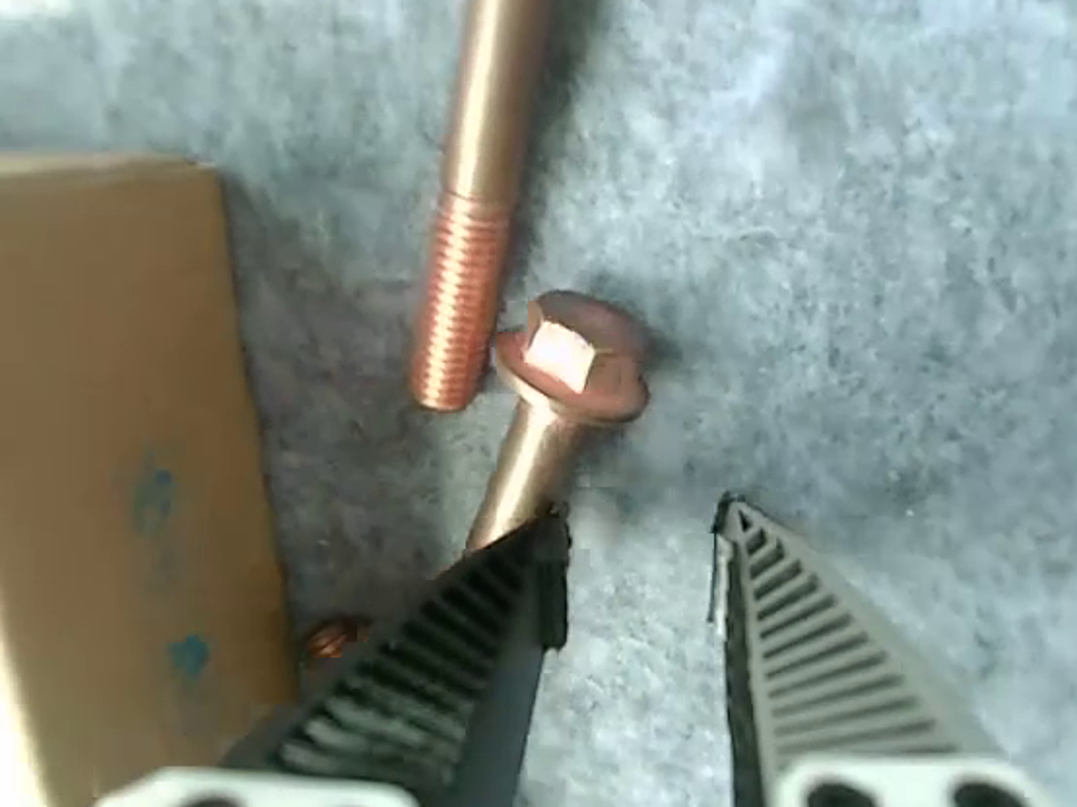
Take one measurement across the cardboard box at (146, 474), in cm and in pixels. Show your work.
Physical size ≈ 7.5 cm
Opposite edges: (146, 158), (146, 771)
Size in pixels = 771 - 158 = 613 px
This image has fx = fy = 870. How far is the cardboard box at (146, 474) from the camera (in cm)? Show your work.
Distance = focal length · physical size / size in pixels = 870 · 7.5 / 613 = 10.6 cm
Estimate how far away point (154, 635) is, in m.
0.109
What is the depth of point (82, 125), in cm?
11.9
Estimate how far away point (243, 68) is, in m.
0.114
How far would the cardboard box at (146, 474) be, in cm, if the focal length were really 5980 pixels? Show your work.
Distance = focal length · physical size / size in pixels = 5980 · 7.5 / 613 = 73.2 cm
